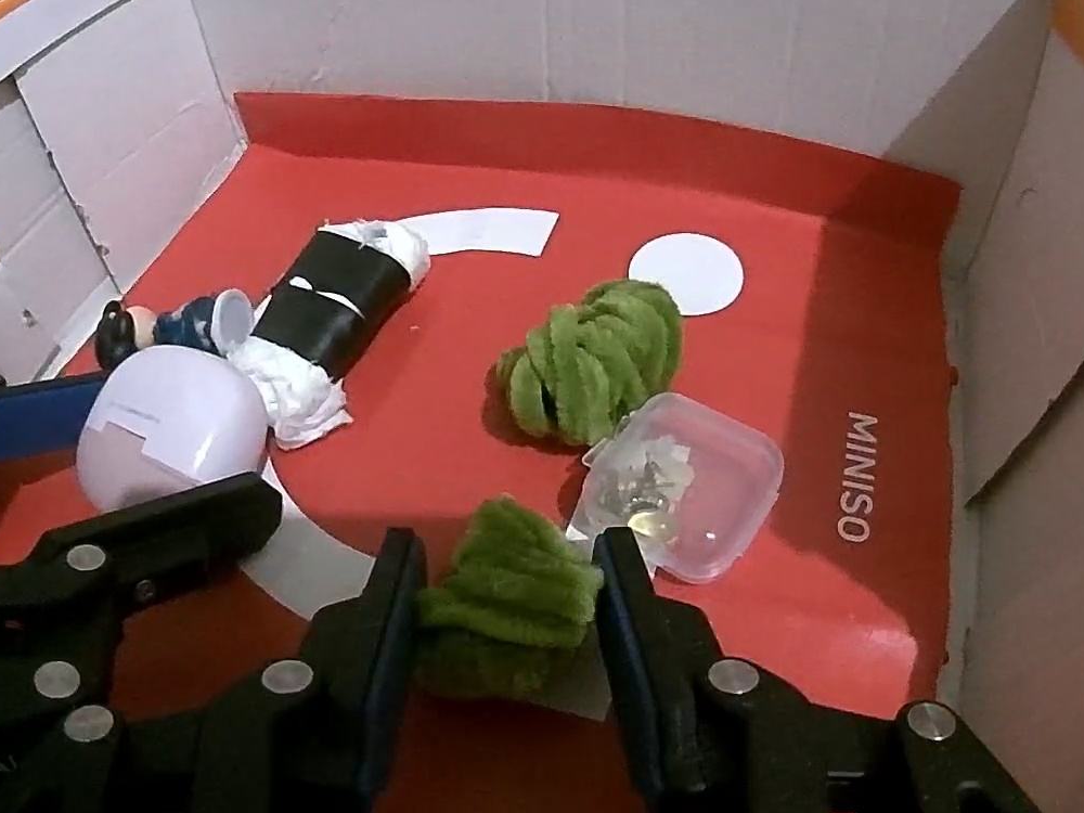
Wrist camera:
1. Is the width of the green fuzzy scrunchie at pixel (602, 355) small enough for fingers that open to 0.52 inches? Format: JSON
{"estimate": false}
2. Toward the cardboard box at pixel (1035, 252): must the green fuzzy scrunchie at pixel (602, 355) shift left or right in the frame? Format: JSON
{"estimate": "right"}
